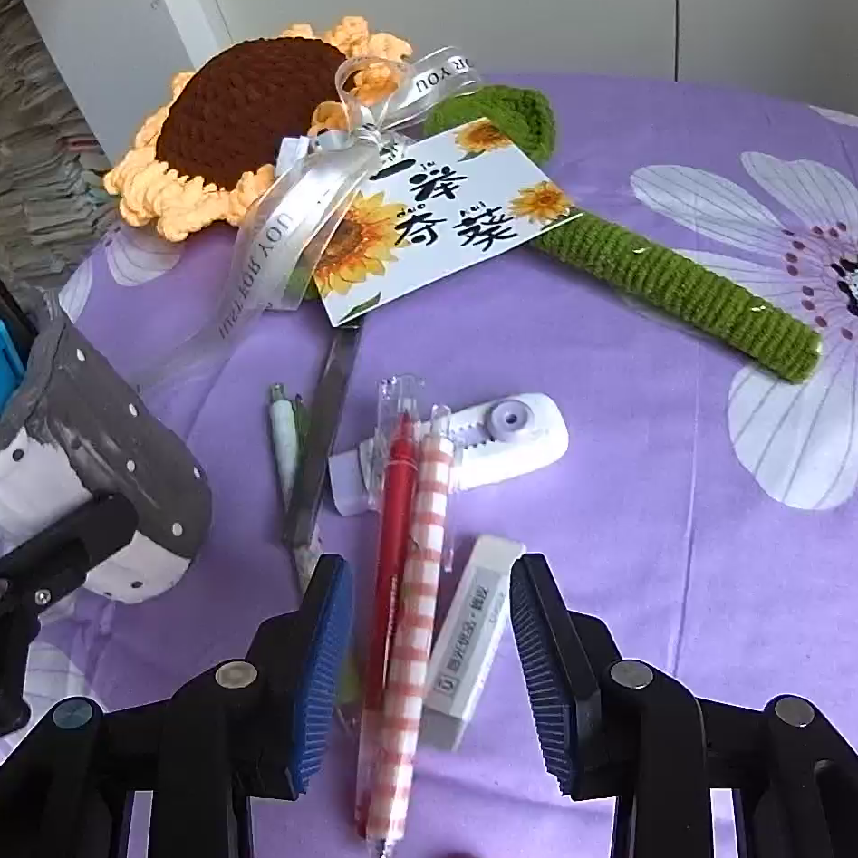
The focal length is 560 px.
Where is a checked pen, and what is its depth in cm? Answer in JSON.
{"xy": [416, 621], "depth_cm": 14.5}
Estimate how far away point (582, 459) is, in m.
0.185
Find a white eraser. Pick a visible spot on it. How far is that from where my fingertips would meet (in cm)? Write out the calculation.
Where the fingertips would meet: pixel (433, 578), depth ≈ 12.9 cm
White eraser: pixel (472, 644), depth ≈ 14.9 cm
Forward = object depth − fingertip depth = 14.9 − 12.9 = 2.0 cm
Right of the fingertips ≈ 1.1 cm
Down from the fingertips ≈ 2.5 cm
Total distance = √(forward² + right² + down²) = √(2.0² + 1.1² + 2.5²) = 3.4 cm
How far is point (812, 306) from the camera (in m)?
0.201
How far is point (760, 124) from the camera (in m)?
0.282
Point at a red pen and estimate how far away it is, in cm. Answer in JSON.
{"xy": [395, 540], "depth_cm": 16.1}
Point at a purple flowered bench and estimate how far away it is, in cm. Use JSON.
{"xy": [751, 549], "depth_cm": 15.5}
